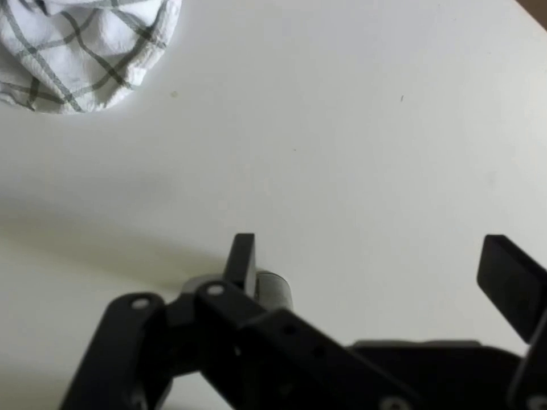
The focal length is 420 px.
the surface at (148, 114) depth from viewpoint = 30.8cm.
the surface at (458, 166) depth from viewpoint = 32.3cm.
spatial distance the surface at (472, 24) to the surface at (458, 166) = 10.3cm.
line length the surface at (148, 114) to the surface at (325, 88) = 13.1cm.
the surface at (325, 88) depth (from camera) = 30.6cm.
the surface at (95, 84) camera depth = 29.6cm.
measured depth of the surface at (472, 24) = 29.6cm.
